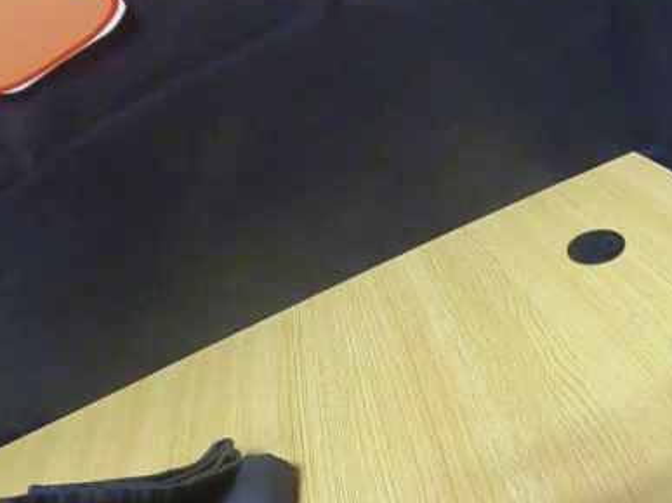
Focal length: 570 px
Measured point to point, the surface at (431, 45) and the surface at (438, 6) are 4 centimetres apart.
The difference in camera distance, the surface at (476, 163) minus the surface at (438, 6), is 10 centimetres.
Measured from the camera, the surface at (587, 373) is 34 centimetres away.
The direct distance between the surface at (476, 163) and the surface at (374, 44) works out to 17 centimetres.
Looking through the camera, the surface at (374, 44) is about 46 centimetres away.
